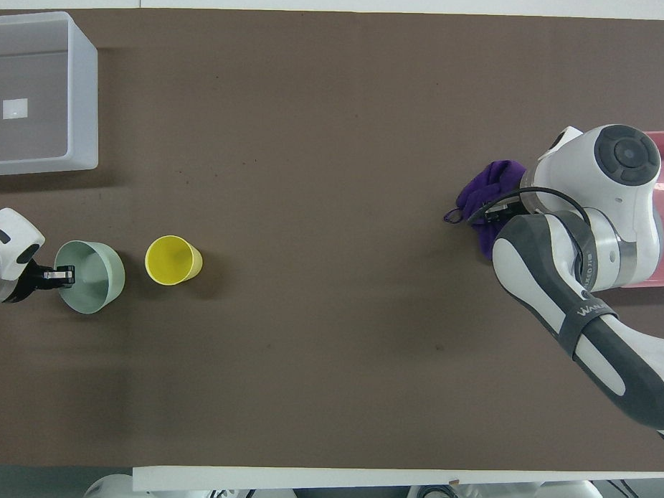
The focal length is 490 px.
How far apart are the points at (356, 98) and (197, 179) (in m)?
0.32
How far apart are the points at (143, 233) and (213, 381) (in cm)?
28.1
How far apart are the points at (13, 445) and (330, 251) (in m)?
0.61
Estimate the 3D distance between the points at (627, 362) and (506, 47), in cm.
65.4
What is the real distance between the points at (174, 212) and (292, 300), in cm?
25.7
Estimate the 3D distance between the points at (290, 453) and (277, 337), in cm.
19.3
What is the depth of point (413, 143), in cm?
86.8
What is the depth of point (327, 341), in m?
0.84
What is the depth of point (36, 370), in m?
0.82
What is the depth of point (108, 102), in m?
0.87
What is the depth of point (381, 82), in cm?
87.7
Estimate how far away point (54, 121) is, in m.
0.87
